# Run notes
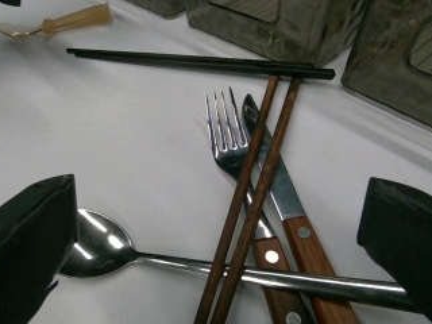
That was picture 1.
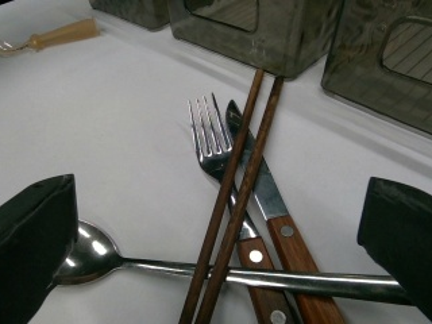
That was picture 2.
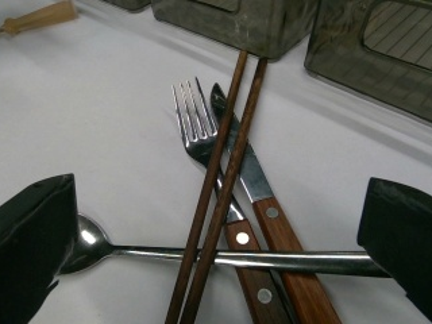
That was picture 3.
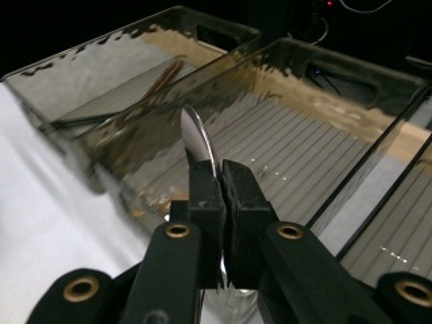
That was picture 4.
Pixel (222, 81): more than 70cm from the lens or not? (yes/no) No.
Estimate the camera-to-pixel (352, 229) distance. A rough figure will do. Approx. 26cm.
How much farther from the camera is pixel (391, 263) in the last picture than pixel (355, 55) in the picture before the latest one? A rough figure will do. 5cm.
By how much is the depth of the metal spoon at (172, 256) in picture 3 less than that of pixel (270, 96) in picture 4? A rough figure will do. 25cm.
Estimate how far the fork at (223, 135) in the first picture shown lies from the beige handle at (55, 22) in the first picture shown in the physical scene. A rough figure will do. Approx. 26cm.
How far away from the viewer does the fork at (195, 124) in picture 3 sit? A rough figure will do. Approx. 20cm.
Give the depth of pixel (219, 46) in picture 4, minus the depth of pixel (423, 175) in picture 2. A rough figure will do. 28cm.
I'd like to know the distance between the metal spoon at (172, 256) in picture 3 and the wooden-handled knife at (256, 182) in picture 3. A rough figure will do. Approx. 6cm.
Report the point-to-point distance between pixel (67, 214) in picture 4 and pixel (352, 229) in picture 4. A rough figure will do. Approx. 26cm.
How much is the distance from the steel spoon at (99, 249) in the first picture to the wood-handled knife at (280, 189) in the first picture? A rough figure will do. Approx. 10cm.
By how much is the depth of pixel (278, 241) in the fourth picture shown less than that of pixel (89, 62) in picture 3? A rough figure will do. 19cm.
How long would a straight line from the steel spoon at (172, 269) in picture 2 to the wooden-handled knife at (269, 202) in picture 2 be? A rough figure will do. Approx. 6cm.
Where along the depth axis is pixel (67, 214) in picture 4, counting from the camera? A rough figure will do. Approx. 27cm.
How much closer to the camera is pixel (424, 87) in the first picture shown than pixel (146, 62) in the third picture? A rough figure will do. 7cm.
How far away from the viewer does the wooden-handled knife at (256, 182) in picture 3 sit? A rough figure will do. Approx. 16cm.
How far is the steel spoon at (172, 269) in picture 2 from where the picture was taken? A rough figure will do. Approx. 14cm.
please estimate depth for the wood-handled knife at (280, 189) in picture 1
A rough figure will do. Approx. 16cm.
